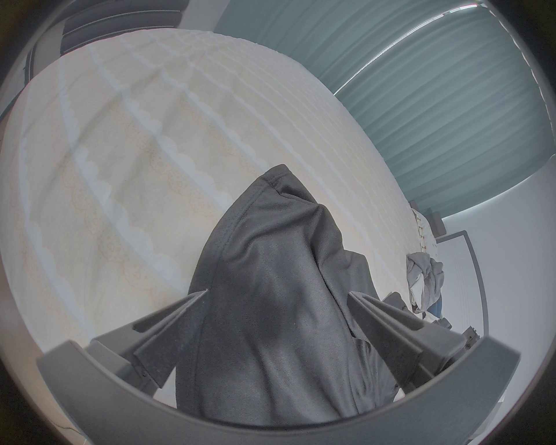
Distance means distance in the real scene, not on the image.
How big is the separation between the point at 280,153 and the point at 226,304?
0.661 feet

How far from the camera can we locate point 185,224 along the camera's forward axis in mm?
110

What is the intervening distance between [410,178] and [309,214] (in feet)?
5.43

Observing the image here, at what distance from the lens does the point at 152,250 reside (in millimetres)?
90

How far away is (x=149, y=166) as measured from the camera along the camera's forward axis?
0.10 meters

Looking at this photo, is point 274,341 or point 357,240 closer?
point 274,341

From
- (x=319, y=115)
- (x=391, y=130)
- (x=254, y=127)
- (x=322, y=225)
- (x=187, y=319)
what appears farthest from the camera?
(x=391, y=130)

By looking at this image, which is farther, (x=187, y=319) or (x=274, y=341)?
(x=274, y=341)

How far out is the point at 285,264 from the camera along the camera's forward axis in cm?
14.9

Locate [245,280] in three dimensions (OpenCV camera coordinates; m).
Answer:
(-0.027, 0.049, 0.122)

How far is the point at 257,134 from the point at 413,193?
5.800 feet

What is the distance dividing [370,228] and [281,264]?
267mm

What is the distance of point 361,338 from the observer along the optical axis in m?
0.16

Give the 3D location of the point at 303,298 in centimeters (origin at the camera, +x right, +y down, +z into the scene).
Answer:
(2.7, 7.8, 14.3)

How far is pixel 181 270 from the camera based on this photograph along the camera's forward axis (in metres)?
0.10

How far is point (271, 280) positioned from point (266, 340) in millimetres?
55

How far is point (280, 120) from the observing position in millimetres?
244

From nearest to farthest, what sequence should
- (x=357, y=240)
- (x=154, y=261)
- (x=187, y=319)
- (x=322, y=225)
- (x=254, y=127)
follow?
(x=187, y=319)
(x=154, y=261)
(x=322, y=225)
(x=254, y=127)
(x=357, y=240)

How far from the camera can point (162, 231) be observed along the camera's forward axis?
0.10m

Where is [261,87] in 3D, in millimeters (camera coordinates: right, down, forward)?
(-36, -295, 258)

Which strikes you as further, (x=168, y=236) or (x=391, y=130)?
(x=391, y=130)

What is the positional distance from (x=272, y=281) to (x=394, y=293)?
1.131ft

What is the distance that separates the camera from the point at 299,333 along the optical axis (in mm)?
127
